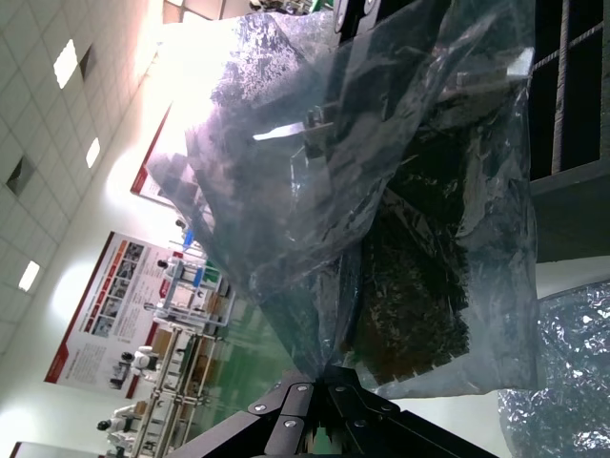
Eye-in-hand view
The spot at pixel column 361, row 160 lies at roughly 13.2 centimetres from the camera.
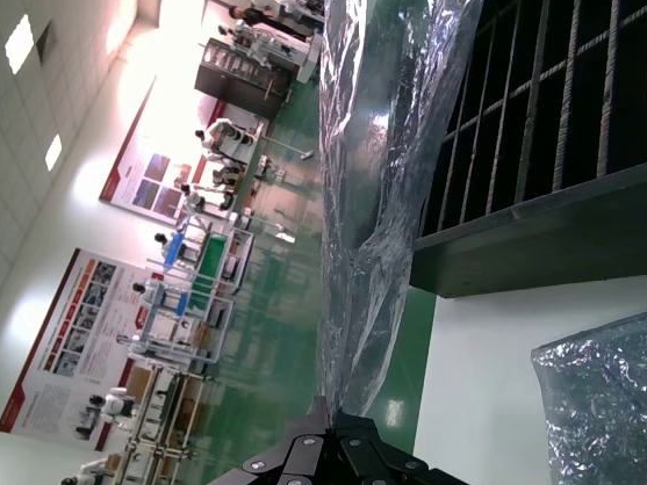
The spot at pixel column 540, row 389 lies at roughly 43.8 centimetres from the camera.
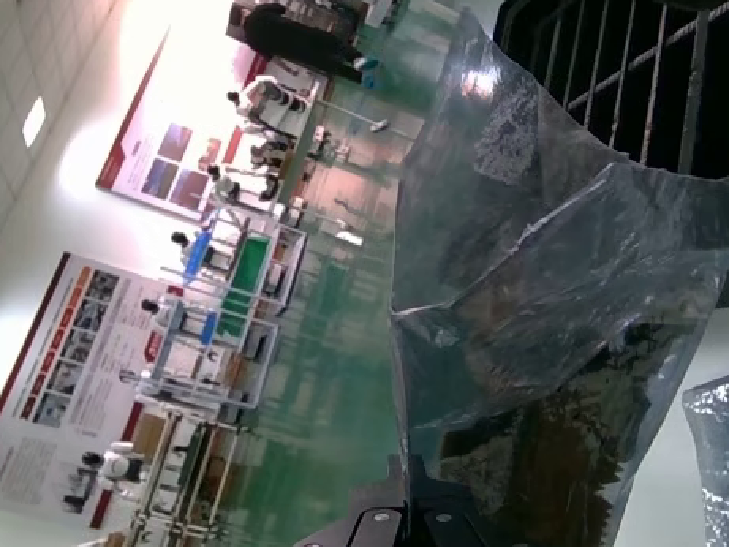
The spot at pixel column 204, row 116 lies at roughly 724.4 centimetres from the camera.
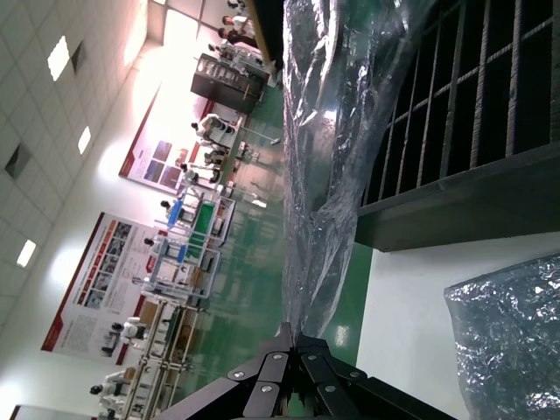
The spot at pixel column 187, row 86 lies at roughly 753.5 centimetres from the camera.
